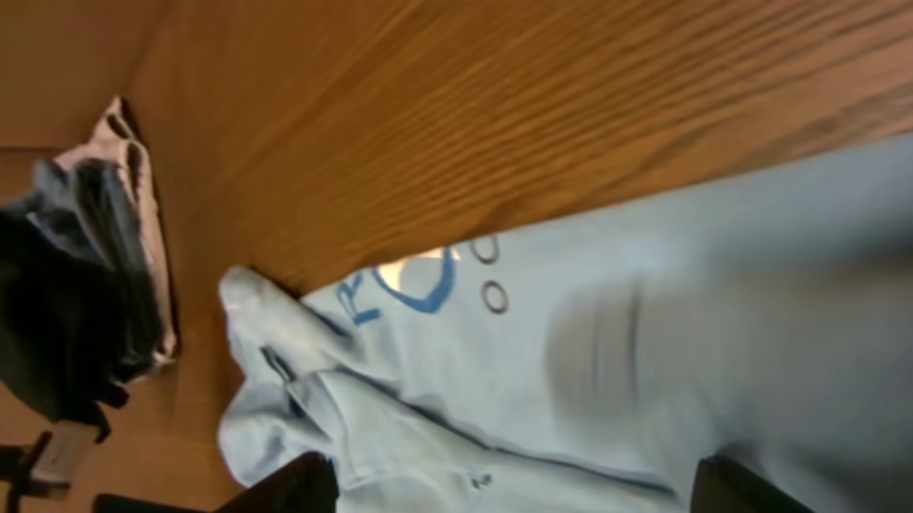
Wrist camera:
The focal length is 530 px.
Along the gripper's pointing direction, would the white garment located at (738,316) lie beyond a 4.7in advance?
No.
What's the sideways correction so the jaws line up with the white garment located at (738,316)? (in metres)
Around 0.062m to the right.
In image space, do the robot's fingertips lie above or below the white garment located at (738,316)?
In the picture, the robot's fingertips are below the white garment located at (738,316).
